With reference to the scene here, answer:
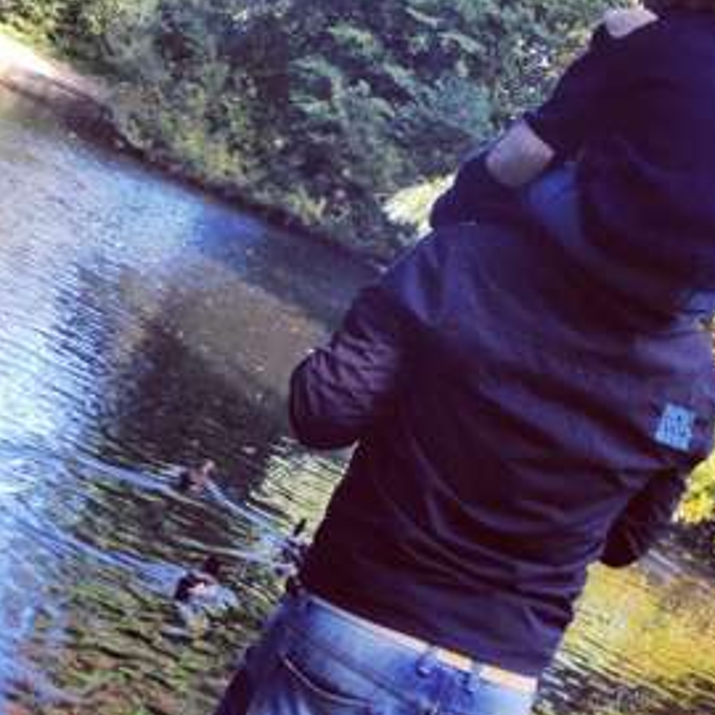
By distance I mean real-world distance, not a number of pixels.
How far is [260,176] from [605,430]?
3834 cm

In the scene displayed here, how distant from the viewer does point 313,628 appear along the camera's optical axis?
2.24 metres

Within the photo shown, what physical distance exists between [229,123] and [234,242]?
11538 millimetres

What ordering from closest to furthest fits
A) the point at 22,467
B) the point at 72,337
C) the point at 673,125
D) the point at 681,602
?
the point at 673,125 < the point at 22,467 < the point at 72,337 < the point at 681,602

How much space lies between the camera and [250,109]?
138 feet

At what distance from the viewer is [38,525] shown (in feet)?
28.9

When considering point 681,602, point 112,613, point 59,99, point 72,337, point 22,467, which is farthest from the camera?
point 59,99

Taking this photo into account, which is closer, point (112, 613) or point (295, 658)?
point (295, 658)

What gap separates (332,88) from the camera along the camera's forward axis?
138 ft

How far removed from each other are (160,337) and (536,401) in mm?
14733

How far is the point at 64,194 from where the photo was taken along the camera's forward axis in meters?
23.8

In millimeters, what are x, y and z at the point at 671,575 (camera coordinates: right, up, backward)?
(3874, -2717, -18912)

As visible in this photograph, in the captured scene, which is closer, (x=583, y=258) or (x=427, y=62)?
(x=583, y=258)

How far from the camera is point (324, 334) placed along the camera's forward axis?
904 inches

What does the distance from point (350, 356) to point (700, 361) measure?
53 centimetres

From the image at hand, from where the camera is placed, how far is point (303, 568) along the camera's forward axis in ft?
7.77

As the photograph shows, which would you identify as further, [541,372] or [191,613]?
[191,613]

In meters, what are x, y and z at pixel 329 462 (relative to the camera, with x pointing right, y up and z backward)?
(-0.29, -1.10, -15.80)

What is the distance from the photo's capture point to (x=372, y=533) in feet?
7.43

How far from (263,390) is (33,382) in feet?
17.0

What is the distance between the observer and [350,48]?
1663 inches

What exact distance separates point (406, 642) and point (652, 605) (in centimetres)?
1467

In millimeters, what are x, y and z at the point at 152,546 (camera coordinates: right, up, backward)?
(-1306, -1204, -9498)
